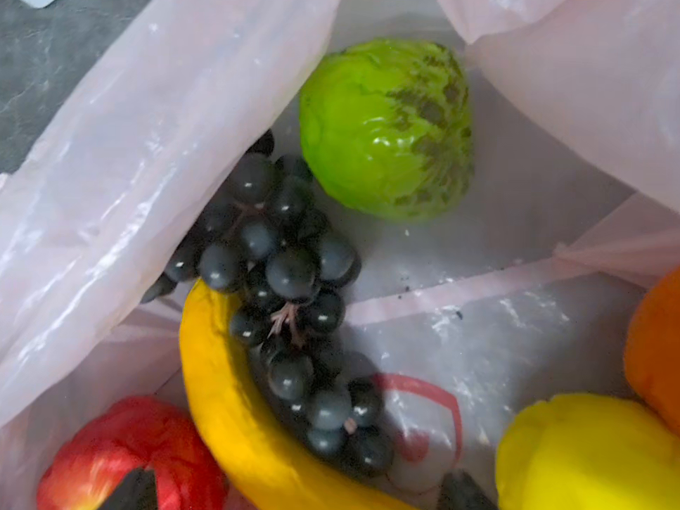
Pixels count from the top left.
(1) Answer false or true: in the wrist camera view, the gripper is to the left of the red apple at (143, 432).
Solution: false
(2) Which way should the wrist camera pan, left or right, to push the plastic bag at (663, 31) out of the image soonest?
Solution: left
